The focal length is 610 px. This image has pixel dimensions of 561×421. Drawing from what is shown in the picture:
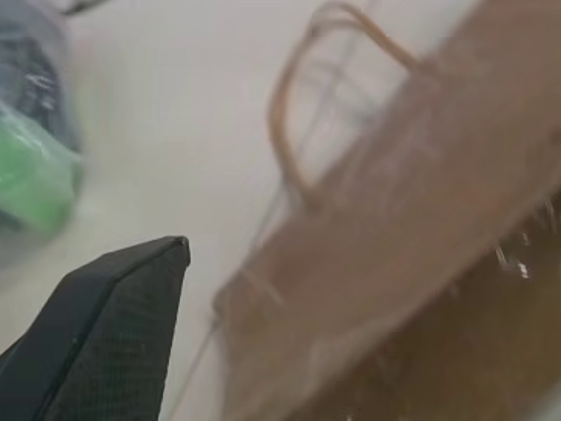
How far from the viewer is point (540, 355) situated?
0.18 meters

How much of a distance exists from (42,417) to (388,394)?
0.15 meters

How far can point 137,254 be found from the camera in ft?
0.29

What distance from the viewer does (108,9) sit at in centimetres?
48.0

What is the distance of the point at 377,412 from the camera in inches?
7.67

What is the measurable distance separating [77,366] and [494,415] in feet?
0.51

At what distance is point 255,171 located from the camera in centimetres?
30.3

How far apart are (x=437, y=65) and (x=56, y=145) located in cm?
22.6

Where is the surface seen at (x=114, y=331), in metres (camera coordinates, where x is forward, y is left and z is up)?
(0.074, 0.019, -0.014)

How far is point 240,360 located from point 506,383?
93 mm

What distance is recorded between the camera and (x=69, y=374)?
0.208 feet

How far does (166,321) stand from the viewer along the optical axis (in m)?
0.09

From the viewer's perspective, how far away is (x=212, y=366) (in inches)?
9.81

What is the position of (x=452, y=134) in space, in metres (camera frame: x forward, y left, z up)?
(0.218, -0.063, 0.028)

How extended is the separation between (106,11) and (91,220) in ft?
0.70

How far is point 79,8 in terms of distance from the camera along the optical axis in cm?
50.5

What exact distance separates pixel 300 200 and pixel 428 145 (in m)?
0.07

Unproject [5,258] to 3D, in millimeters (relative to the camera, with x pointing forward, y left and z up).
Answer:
(351, 152, -27)
